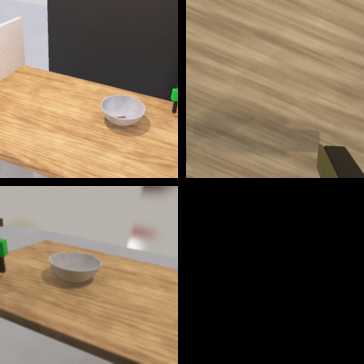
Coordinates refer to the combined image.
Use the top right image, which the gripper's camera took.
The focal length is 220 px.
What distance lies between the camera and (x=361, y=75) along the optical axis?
13.7cm

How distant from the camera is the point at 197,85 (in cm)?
13.8

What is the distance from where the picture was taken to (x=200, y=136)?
0.142m

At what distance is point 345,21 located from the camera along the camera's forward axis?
0.133 meters

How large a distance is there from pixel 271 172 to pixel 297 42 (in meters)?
0.085

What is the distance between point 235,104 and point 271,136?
31 millimetres

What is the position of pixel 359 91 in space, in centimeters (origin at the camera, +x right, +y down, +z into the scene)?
(5.3, 0.2, 13.8)

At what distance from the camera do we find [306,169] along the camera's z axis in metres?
0.144

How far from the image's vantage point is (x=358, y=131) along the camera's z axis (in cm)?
14.1

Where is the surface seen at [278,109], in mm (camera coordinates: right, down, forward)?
(2, 13, 139)

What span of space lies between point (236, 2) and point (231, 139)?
8.6 cm

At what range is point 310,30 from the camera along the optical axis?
13.4 centimetres

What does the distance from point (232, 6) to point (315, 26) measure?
0.052 meters

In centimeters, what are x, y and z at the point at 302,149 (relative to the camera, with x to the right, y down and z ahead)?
(1.8, 3.9, 14.2)

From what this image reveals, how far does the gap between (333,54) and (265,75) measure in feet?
0.143

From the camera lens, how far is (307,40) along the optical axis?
0.440 feet

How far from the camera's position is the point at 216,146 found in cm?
14.2

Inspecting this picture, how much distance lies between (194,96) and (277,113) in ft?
0.178
